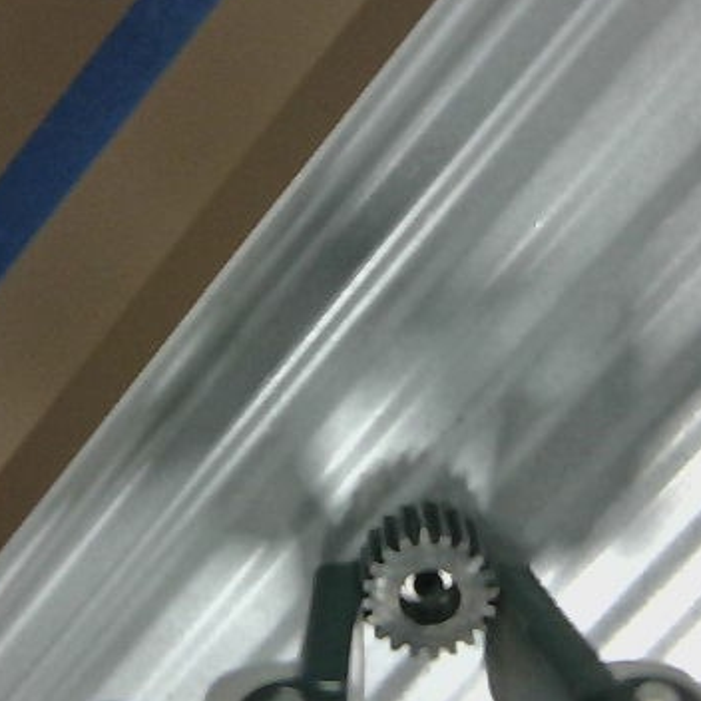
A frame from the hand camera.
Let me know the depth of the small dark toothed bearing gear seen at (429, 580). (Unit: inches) 5.7 inches
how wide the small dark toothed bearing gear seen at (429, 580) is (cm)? 1.9 centimeters
